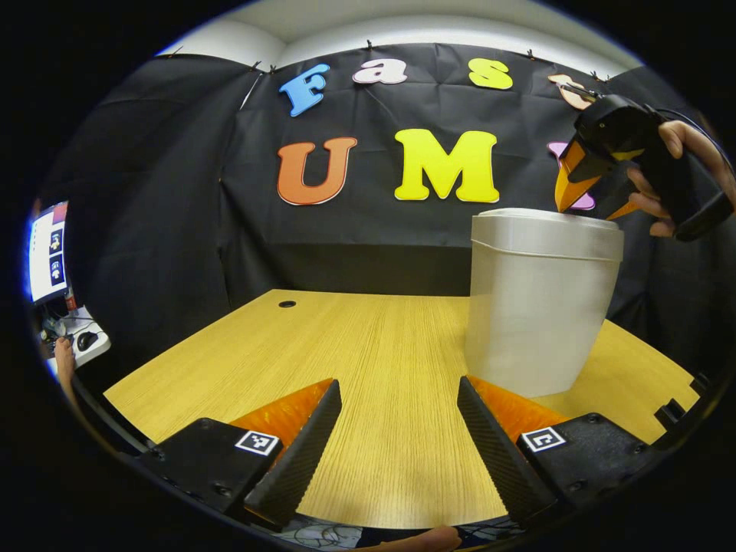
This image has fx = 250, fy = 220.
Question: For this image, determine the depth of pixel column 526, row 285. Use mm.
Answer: Approx. 217 millimetres.

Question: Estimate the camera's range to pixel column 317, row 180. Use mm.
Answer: Approx. 745 millimetres.

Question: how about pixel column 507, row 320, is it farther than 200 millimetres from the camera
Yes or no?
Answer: Yes.

